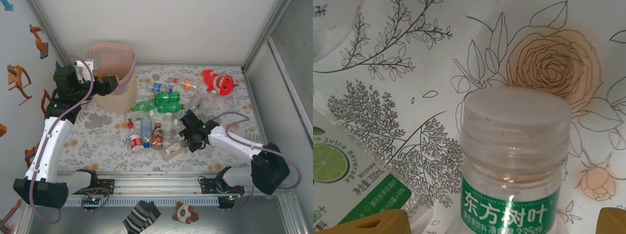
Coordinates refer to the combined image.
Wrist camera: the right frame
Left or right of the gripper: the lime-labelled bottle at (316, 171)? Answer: Left for the lime-labelled bottle at (316, 171).
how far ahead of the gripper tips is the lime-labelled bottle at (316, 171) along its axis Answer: About 2 inches, forward only.
